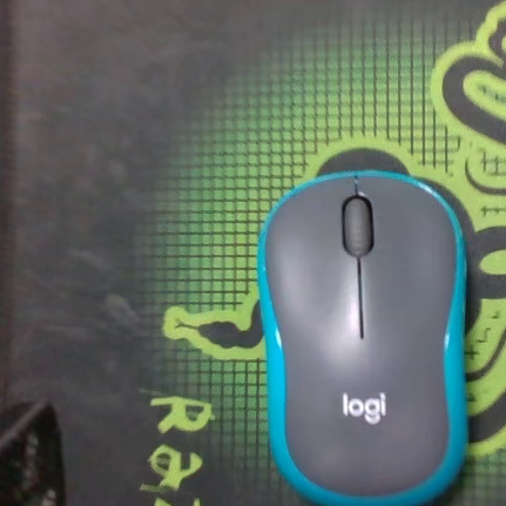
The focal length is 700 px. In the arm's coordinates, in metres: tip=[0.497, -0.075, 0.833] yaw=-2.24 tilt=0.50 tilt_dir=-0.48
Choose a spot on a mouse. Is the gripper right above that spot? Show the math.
Mouse: at (363, 258)
Spot straight below the gripper: (346, 413)
Error right in the image ≈ 0.005 m
Error up in the image ≈ 0.039 m
Image right, in the arm's axes = (cos(yaw), sin(yaw)) = (cos(-2.24), sin(-2.24)) = (-0.620, -0.784)
Image up, in the arm's axes = (-sin(yaw), cos(yaw)) = (0.784, -0.620)
Move = error right × image right + error up × image up = 0.005 × (-0.620, -0.784) + 0.039 × (0.784, -0.620) = (0.027, -0.028) m
New position = tip + move = (0.497, -0.075) + (0.027, -0.028) = (0.524, -0.103) m
Length of the move = √(0.027² + (-0.028)²) = 0.039 m
Lined up (within 0.02 m)? 0.039 ≥ 0.02, so no
